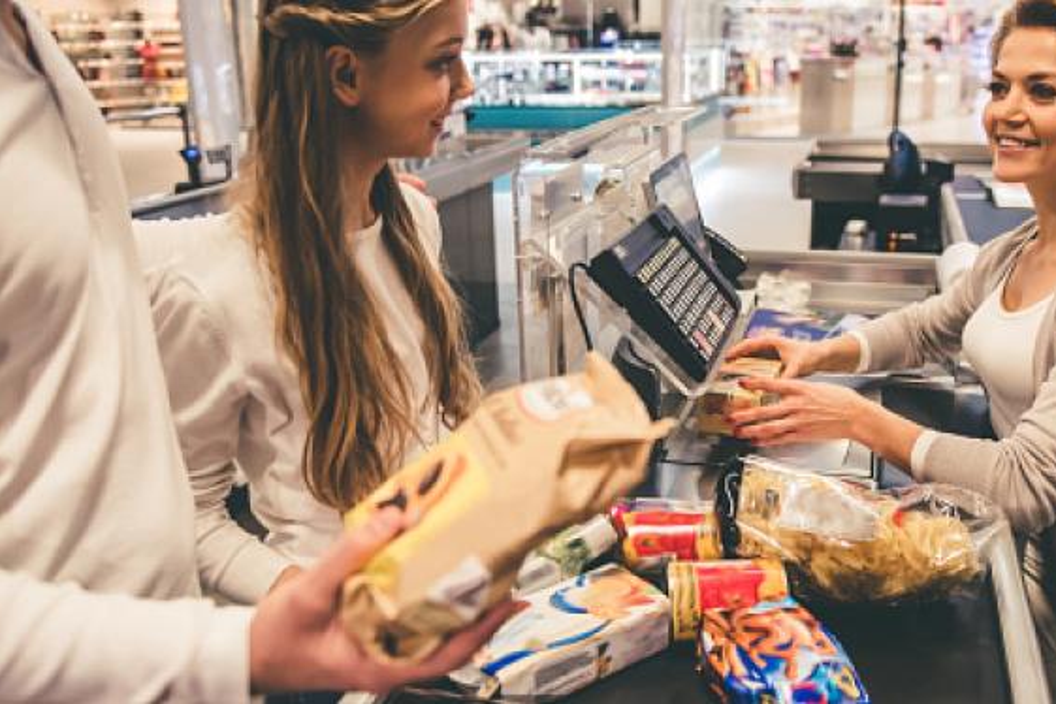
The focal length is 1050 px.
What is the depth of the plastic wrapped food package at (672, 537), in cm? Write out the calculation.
Endpoints: (618, 536), (718, 522)
Real span ≈ 12.7 cm
Apparent span = √((718 - 618)² + (536 - 522)²) = 101 px
Depth = focal length × real span / apparent span = 1050 × 12.7 / 101 = 132.0 cm
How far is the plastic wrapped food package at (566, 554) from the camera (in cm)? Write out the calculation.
Endpoints: (515, 591), (616, 531)
Real span ≈ 14.5 cm
Apparent span = √((616 - 515)² + (591 - 531)²) = 117 px
Depth = focal length × real span / apparent span = 1050 × 14.5 / 117 = 130.1 cm
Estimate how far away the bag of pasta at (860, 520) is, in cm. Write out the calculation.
Endpoints: (731, 515), (985, 564)
Real span ≈ 31.3 cm
Apparent span = √((985 - 731)² + (564 - 515)²) = 259 px
Depth = focal length × real span / apparent span = 1050 × 31.3 / 259 = 126.9 cm
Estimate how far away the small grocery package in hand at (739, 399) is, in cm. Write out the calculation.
Endpoints: (696, 426), (777, 397)
Real span ≈ 14.3 cm
Apparent span = √((777 - 696)² + (426 - 397)²) = 86 px
Depth = focal length × real span / apparent span = 1050 × 14.3 / 86 = 174.6 cm
